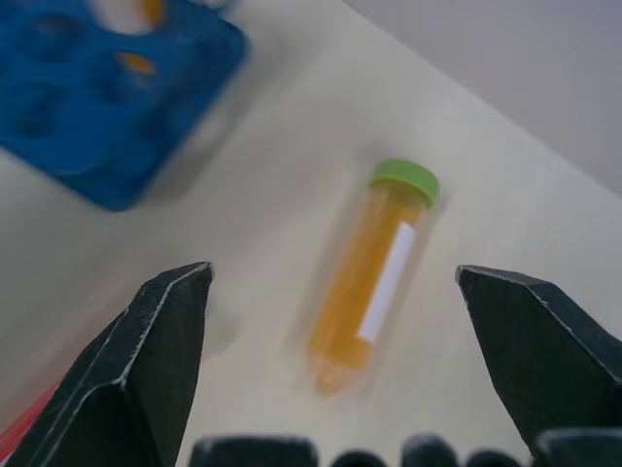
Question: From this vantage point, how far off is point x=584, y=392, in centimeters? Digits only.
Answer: 6.0

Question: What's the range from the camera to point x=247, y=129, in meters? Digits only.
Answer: 0.221

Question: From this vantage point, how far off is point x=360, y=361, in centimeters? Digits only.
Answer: 19.3

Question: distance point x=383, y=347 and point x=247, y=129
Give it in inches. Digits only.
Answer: 5.6

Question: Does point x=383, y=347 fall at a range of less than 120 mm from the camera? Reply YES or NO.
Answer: NO

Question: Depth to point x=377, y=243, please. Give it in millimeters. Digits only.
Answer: 208

